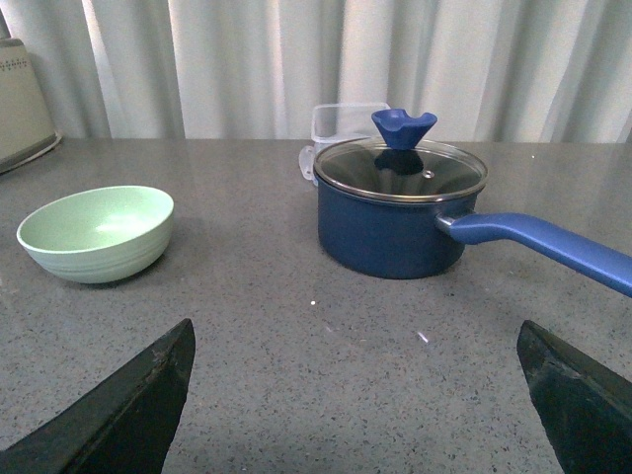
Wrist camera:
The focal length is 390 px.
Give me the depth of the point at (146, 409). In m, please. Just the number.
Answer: 0.076
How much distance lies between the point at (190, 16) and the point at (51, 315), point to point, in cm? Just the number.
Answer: 56.1
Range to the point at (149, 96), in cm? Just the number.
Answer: 75.9
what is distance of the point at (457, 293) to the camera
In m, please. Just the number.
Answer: 0.363
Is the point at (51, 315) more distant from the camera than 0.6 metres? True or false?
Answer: False
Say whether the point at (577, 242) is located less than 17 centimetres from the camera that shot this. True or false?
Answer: False
